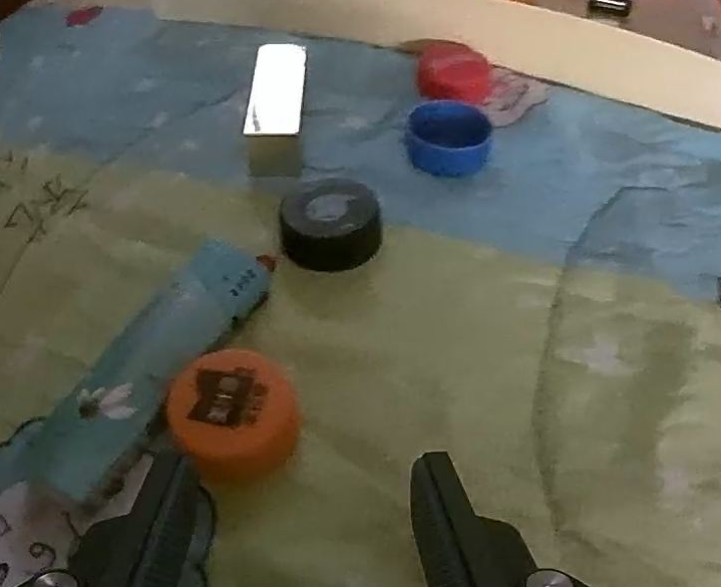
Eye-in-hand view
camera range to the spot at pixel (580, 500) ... 134 mm
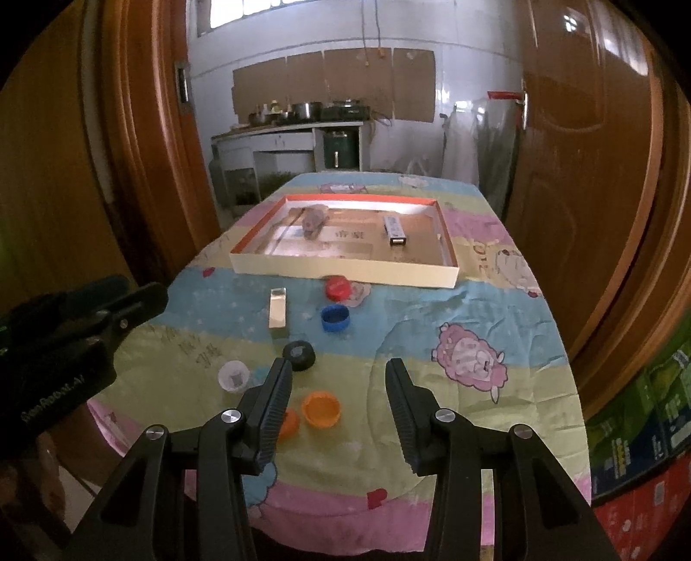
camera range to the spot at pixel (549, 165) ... 606 mm
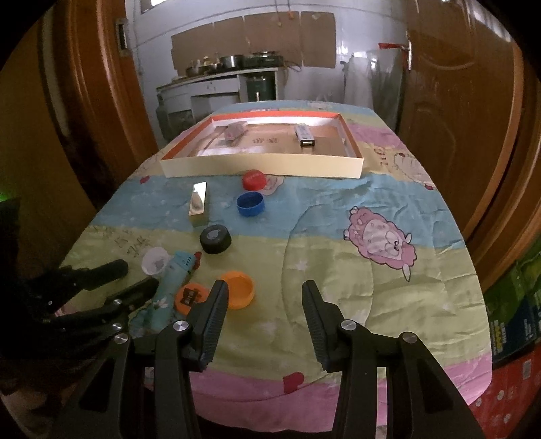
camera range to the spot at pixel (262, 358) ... 127 mm
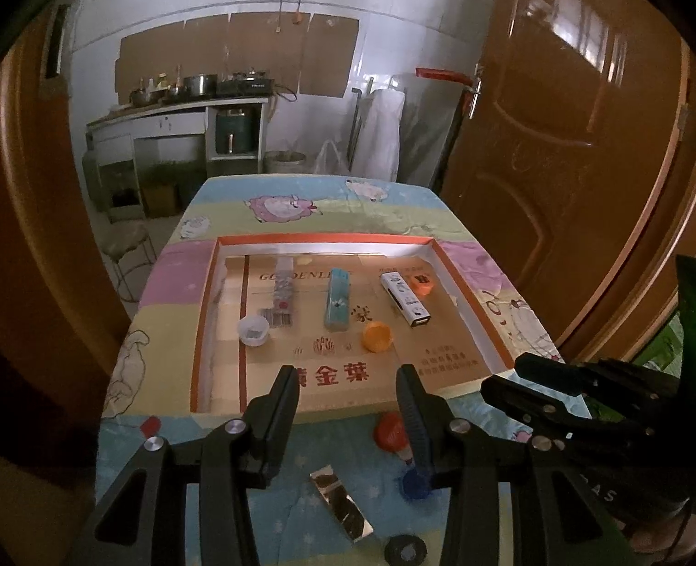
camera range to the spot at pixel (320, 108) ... 1753 mm
